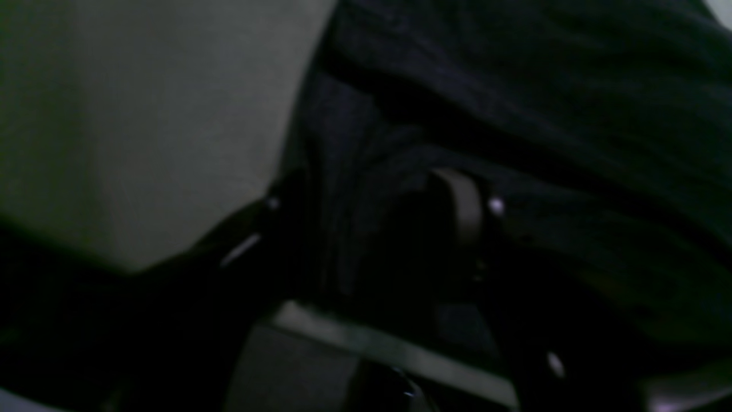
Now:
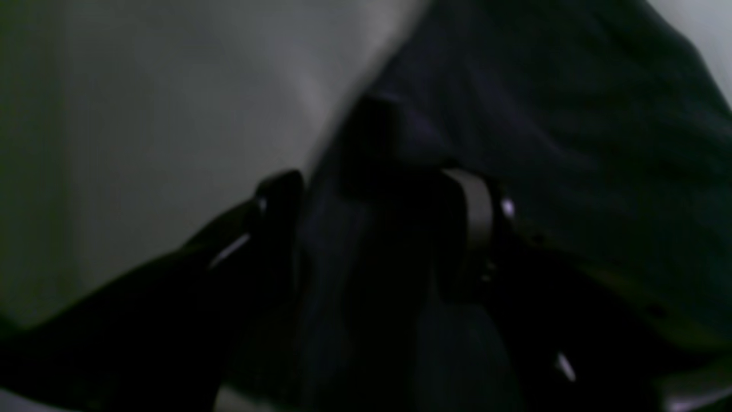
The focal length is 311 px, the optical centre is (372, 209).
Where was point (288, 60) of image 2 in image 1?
out of view
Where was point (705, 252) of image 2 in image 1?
out of view
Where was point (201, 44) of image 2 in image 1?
out of view
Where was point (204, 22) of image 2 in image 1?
out of view
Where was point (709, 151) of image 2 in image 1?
out of view
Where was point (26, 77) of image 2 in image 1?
out of view
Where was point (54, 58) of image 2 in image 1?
out of view
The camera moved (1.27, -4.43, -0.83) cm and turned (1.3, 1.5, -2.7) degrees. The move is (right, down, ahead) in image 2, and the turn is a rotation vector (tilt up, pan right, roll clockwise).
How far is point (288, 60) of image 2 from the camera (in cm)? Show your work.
In image 1: out of view, so can't triangulate
Estimated depth: about 12.0 cm
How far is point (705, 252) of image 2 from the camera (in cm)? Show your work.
In image 1: out of view, so can't triangulate
Estimated depth: about 15.1 cm
